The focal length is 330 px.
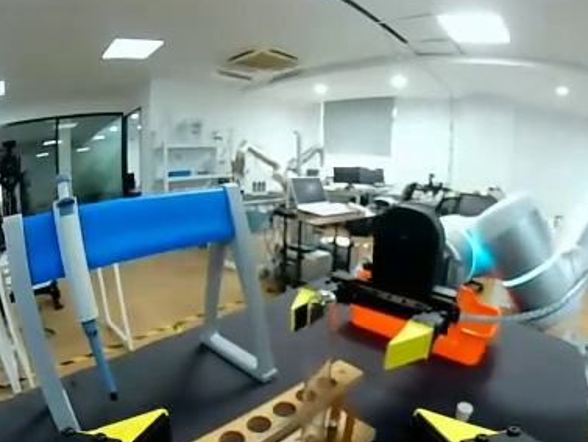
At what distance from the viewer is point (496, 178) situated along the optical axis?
434.8cm

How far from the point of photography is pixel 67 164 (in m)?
4.667

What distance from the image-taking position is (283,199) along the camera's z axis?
11.234ft

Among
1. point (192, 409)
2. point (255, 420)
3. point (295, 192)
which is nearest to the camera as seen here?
point (255, 420)

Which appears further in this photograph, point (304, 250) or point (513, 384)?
point (304, 250)

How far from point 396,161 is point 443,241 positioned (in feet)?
18.731

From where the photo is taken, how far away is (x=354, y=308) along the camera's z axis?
0.612 meters

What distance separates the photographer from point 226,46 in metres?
3.555

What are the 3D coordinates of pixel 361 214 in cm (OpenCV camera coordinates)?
(49.8, -5.5, 245.3)

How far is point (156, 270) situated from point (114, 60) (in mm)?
2724

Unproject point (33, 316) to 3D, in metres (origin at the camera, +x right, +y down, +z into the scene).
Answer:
(-0.249, 0.074, 0.235)

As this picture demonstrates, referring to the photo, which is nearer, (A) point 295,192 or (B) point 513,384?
(B) point 513,384

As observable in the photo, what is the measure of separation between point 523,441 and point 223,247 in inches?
17.69

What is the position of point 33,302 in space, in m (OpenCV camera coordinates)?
(-0.248, 0.061, 0.237)

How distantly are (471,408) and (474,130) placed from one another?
5193 mm

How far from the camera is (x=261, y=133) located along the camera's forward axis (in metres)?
5.728

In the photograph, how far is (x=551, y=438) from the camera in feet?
0.889

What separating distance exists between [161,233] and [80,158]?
5.789m

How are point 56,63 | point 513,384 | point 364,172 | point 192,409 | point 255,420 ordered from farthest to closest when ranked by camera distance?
point 364,172 > point 56,63 > point 513,384 > point 192,409 > point 255,420

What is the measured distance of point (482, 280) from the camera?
10.625ft

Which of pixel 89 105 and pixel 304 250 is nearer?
pixel 304 250

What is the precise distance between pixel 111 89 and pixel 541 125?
6.523 metres

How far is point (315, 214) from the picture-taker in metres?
2.267
